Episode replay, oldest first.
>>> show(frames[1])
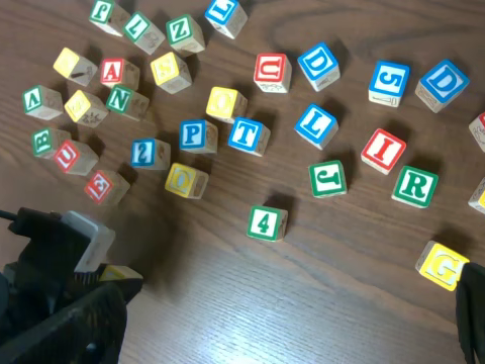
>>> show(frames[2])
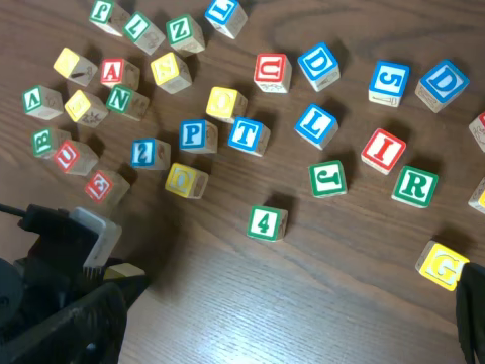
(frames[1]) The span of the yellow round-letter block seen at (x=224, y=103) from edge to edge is 4.1 cm.
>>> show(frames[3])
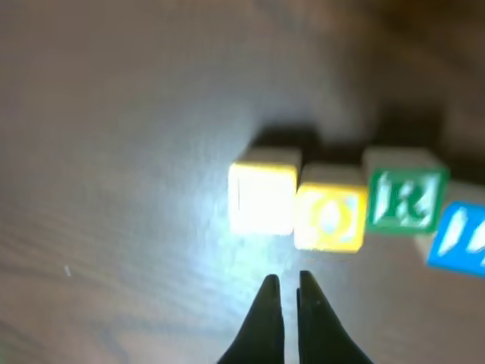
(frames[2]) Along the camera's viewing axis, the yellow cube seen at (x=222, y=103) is 34.0 cm out.
